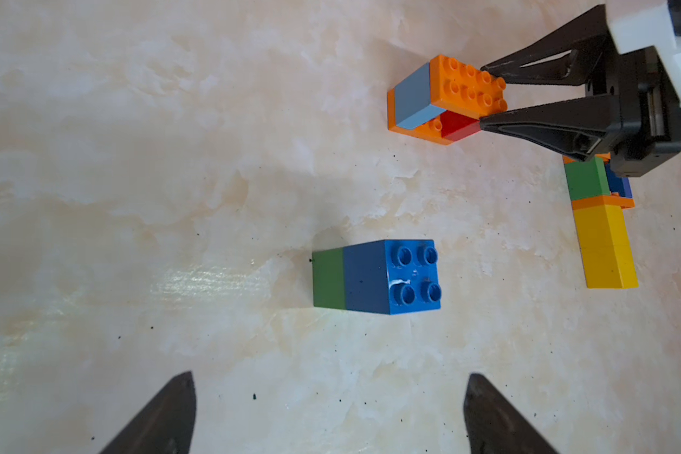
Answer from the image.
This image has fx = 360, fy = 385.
Operator: If this photo were flipped top-to-bottom, would the orange brick at column 465, row 91 appear to the right or left of the green brick at column 328, row 261?
Robot: right
Operator: If this photo were printed on thin paper and held up to a light, would the green brick at column 328, row 261 look to the left or right of the orange brick at column 465, row 91 when seen from the front?
Robot: left
Operator: Would the orange brick at column 465, row 91 need a longer hook than the dark blue lego brick at column 389, row 267 to pull it in to the camera?
Robot: yes
